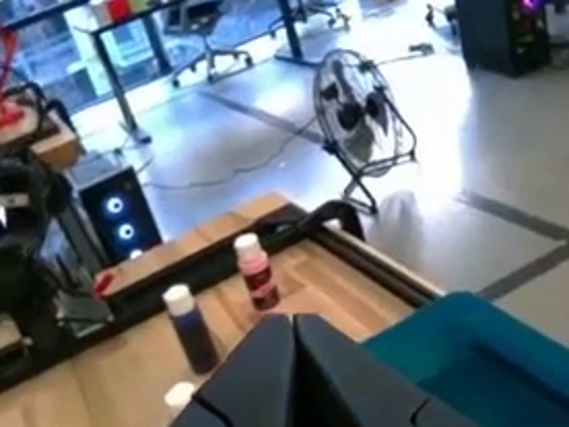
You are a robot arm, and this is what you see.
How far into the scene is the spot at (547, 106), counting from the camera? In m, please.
3.122 m
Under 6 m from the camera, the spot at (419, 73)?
yes
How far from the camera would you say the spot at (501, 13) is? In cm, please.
336.4 cm
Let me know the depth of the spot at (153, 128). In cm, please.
436.2 cm
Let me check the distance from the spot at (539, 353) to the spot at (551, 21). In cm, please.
350.2 cm
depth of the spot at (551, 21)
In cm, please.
365.0 cm
